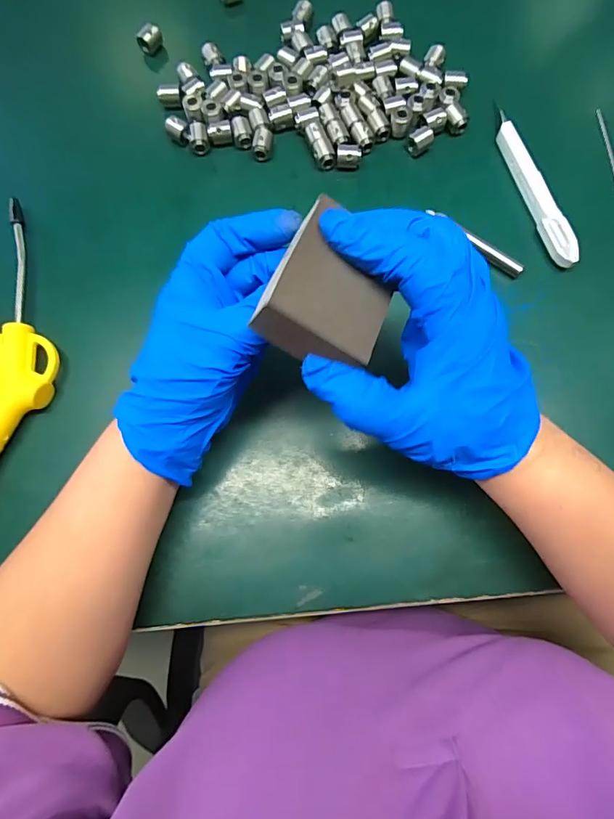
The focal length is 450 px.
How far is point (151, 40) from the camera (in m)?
0.370
